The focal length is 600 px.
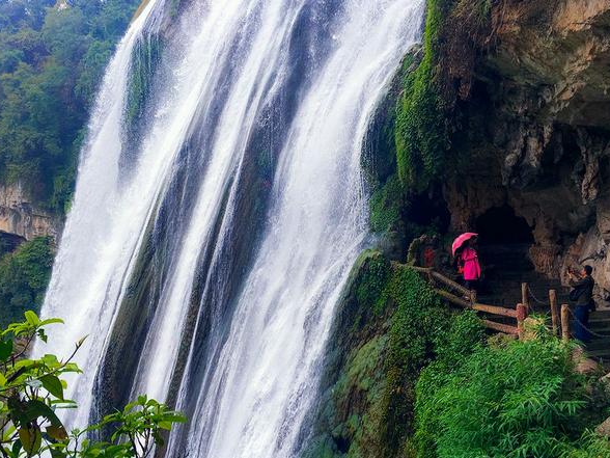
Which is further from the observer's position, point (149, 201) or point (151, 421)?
point (149, 201)

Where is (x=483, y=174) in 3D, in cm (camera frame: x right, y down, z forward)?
(342, -103, 1140)

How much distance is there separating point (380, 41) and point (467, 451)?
9.40 metres

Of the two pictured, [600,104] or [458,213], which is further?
[458,213]

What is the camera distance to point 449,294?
895 centimetres

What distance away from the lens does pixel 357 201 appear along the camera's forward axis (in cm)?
1107

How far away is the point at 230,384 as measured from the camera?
34.2ft

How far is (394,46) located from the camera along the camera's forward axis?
12.4 meters

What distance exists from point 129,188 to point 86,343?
6.55 m

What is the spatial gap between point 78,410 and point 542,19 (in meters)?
13.4

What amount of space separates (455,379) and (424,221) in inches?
187

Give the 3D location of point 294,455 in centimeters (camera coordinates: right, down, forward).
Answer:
(-16, 336, 885)

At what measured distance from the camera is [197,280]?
12.4 m

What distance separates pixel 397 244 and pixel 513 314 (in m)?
3.36

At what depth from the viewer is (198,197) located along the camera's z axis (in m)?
14.4

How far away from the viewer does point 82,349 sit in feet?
53.8

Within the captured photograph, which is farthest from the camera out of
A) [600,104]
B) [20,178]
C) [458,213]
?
[20,178]

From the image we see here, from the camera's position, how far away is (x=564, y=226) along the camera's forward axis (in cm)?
1098

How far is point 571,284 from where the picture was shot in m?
9.65

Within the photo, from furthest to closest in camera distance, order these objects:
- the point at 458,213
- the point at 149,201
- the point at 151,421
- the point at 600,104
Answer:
the point at 149,201, the point at 458,213, the point at 600,104, the point at 151,421

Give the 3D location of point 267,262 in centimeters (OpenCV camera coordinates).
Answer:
(-75, 66, 1176)

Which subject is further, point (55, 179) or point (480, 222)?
point (55, 179)

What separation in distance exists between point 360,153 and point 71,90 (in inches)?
873
